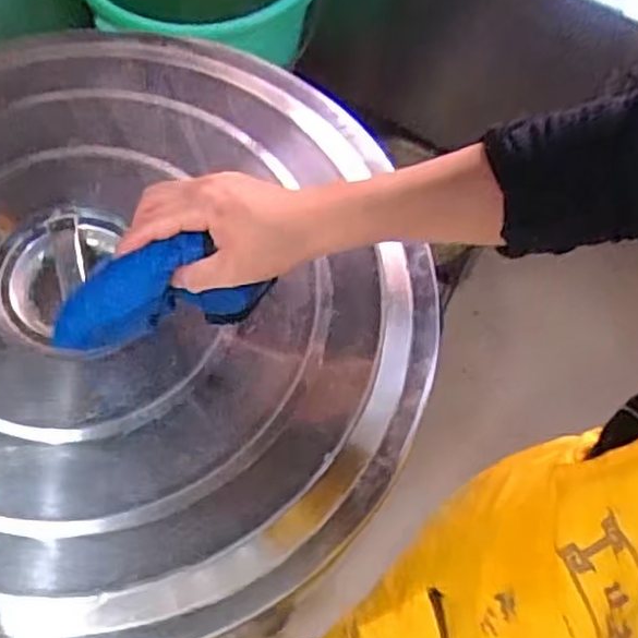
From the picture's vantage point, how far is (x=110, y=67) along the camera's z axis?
29.44 inches

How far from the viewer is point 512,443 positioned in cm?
168.4

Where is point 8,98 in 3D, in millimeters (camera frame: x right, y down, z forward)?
(-309, -217, 733)

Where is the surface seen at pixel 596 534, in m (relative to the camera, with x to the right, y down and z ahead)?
(0.134, 0.107, 0.374)

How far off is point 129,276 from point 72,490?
18.1 cm

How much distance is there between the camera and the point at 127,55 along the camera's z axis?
769 mm

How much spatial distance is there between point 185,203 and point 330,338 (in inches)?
8.56

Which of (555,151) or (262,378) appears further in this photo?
(262,378)

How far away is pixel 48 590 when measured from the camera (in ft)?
1.705

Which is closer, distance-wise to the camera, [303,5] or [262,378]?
[262,378]

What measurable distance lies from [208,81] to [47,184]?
20.9 centimetres

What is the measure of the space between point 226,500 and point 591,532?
0.281 metres

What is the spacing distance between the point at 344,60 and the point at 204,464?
34.24 inches

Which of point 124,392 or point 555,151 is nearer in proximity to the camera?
point 555,151

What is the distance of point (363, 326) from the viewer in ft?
2.176

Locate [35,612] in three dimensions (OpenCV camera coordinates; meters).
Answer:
(-0.210, 0.217, 0.514)

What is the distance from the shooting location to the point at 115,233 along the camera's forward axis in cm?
66.8

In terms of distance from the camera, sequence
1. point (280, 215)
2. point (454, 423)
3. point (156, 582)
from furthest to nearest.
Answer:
point (454, 423) > point (156, 582) > point (280, 215)

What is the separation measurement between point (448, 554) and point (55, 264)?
1.378ft

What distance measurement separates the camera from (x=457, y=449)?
165.9 cm

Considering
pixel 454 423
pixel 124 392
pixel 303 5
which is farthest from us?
pixel 454 423

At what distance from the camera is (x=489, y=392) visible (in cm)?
172.7

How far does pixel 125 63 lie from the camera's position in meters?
0.756
